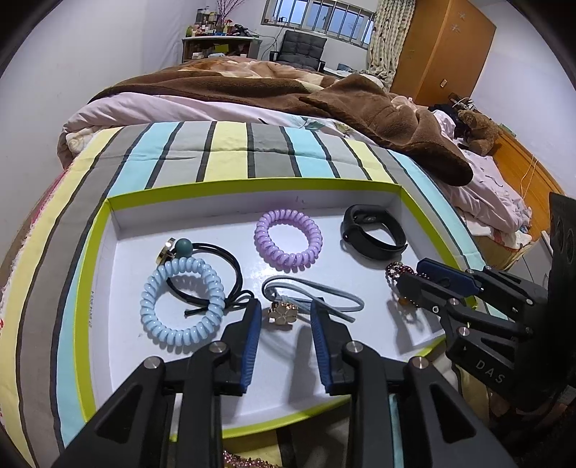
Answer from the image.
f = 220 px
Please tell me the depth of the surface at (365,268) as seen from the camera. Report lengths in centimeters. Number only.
17.0
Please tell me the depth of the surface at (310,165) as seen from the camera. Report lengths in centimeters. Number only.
24.8
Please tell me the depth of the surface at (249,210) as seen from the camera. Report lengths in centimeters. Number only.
17.5
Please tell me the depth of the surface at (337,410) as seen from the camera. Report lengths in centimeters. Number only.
10.3
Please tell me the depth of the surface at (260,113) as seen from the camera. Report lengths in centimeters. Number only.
40.9
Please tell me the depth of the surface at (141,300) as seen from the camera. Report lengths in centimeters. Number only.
11.1
